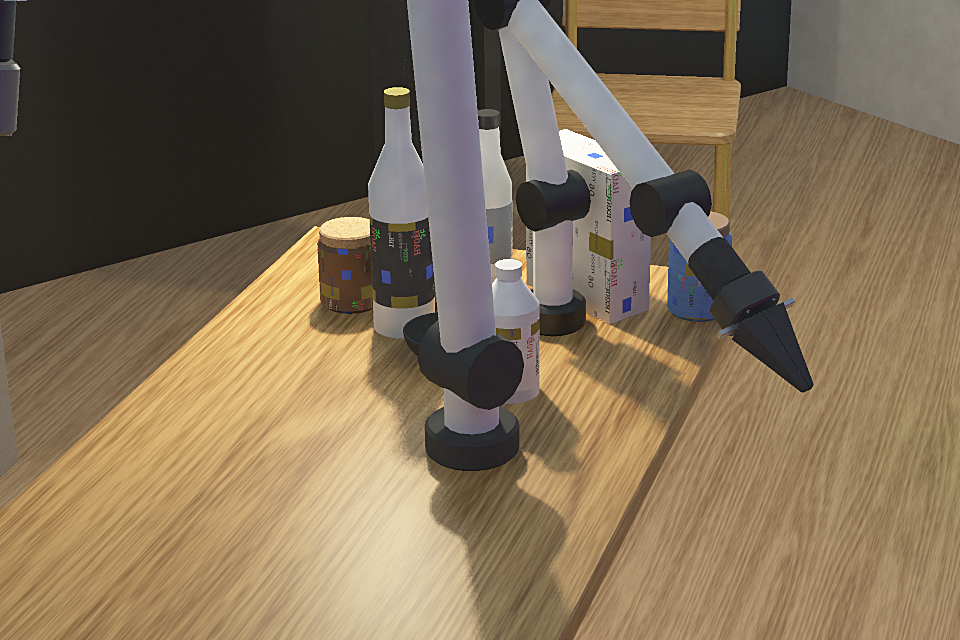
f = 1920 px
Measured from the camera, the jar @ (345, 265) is 2.37 metres away.
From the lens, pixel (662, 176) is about 2.11 metres away.
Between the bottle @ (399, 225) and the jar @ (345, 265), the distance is 0.13 metres.
